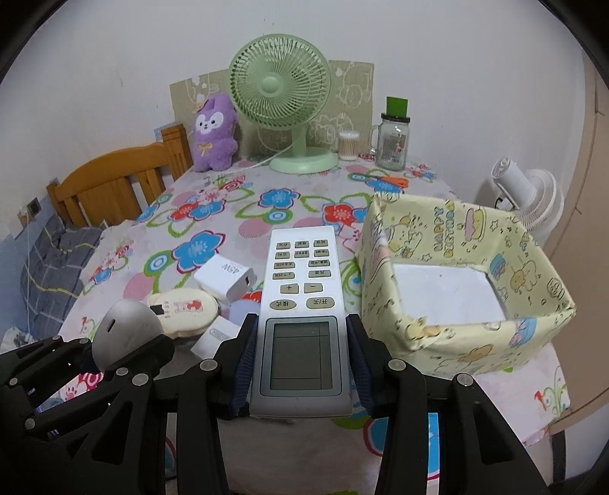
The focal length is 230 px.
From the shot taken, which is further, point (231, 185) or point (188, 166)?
point (188, 166)

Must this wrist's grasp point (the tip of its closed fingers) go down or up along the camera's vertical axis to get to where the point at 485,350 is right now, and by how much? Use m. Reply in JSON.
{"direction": "down", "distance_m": 0.020}

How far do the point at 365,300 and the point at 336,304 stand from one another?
88 mm

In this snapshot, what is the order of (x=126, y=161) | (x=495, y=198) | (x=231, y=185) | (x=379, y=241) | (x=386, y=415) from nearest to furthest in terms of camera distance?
(x=386, y=415) < (x=379, y=241) < (x=231, y=185) < (x=126, y=161) < (x=495, y=198)

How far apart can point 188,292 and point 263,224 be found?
6.41 inches

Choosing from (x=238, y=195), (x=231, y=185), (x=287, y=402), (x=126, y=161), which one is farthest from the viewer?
(x=126, y=161)

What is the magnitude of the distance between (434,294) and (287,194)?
0.31 m

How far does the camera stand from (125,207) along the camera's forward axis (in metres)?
0.73

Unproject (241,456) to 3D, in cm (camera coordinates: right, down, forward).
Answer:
(-4.8, 15.4, 13.2)

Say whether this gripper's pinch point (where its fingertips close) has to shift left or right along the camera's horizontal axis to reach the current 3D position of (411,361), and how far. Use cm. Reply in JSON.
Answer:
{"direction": "right", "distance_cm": 6.2}

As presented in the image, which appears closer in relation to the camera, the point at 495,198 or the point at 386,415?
the point at 386,415

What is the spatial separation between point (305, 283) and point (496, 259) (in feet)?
0.86

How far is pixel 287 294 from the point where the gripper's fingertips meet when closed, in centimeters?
2.2

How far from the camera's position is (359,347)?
0.09m

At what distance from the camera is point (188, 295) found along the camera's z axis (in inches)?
9.28

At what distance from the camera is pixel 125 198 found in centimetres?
70.5

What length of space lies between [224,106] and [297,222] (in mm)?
429

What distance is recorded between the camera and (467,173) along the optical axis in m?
0.62

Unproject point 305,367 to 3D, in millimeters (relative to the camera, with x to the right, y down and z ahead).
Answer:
(1, 46, 94)

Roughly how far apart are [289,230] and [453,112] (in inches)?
28.17

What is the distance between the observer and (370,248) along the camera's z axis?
0.629 feet

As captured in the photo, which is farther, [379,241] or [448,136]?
[448,136]

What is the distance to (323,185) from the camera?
0.46m

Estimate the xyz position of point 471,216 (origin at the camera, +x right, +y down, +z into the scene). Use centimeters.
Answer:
(18.7, -4.9, 20.8)

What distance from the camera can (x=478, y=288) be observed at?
0.761ft

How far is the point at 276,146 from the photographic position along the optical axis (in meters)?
0.63

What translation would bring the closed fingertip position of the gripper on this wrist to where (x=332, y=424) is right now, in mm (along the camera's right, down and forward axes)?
(23, 94, 24)
